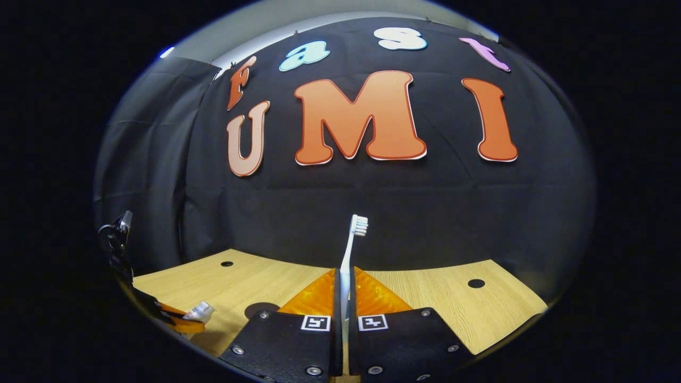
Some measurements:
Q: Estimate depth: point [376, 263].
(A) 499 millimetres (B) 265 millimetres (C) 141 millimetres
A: A
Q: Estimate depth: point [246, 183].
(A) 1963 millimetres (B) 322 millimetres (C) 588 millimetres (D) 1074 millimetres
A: C
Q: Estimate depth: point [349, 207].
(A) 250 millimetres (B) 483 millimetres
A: B
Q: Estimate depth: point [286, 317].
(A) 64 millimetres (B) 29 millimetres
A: A
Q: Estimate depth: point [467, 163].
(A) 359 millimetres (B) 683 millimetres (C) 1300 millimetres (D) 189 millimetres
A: A
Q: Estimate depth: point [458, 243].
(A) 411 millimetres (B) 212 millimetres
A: A
